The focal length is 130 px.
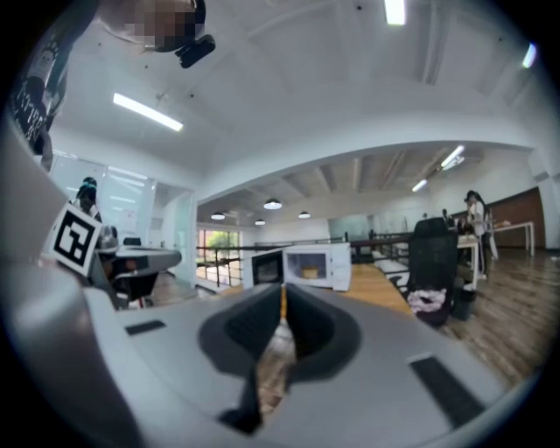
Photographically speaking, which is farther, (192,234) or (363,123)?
(192,234)

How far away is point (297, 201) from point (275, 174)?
494.3 cm

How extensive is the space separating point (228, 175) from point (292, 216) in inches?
184.86

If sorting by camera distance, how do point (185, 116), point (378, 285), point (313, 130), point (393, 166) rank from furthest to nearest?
1. point (393, 166)
2. point (185, 116)
3. point (313, 130)
4. point (378, 285)

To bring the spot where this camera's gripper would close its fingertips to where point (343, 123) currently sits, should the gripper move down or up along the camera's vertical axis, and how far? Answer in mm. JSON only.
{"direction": "up", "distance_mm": 1466}

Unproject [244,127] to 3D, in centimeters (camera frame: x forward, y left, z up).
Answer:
(258.9, 91.0, 211.0)

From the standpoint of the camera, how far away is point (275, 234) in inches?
280.65

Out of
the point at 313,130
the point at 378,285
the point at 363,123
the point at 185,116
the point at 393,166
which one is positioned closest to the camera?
the point at 378,285

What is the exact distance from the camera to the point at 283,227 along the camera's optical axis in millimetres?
7018

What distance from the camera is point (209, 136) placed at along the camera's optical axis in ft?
9.060

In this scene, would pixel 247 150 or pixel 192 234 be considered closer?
pixel 247 150

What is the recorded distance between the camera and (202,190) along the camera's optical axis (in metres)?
3.025

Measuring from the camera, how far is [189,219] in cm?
276.5

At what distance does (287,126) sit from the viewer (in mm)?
2044

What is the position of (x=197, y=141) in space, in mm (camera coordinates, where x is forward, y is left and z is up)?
(2839, 2326, 2090)

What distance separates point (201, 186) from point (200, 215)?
125.97 inches

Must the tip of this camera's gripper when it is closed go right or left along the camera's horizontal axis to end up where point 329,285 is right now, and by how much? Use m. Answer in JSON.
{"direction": "right", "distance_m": 0.272}

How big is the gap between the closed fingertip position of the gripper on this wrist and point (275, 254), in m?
0.688

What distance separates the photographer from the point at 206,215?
5790mm

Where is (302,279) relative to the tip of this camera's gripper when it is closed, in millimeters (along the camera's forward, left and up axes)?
(713, -126, -345)

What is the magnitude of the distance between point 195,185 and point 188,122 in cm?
155.8

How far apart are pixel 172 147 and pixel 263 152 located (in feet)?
8.327

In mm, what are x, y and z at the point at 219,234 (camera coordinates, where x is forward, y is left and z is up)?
(6599, 3486, -836)

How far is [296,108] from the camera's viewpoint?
1999 mm

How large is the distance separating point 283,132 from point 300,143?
471 mm

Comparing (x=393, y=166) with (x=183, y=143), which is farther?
(x=393, y=166)

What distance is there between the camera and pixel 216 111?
2.198m
